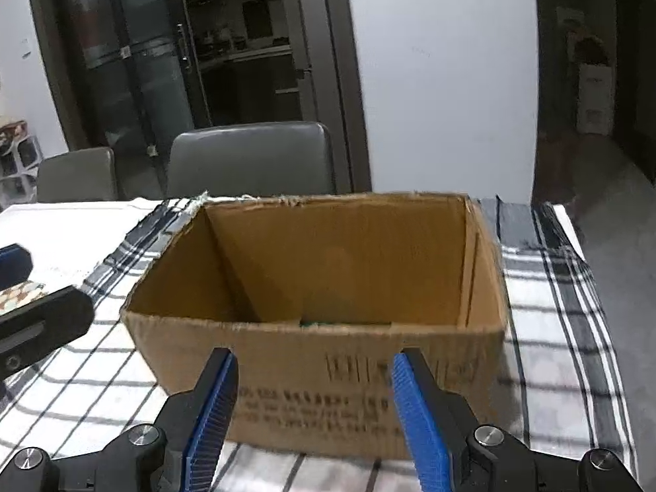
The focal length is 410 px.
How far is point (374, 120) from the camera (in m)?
1.361
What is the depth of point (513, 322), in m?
0.379
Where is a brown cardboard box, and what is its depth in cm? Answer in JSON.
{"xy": [314, 289], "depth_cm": 38.3}
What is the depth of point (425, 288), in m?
0.356
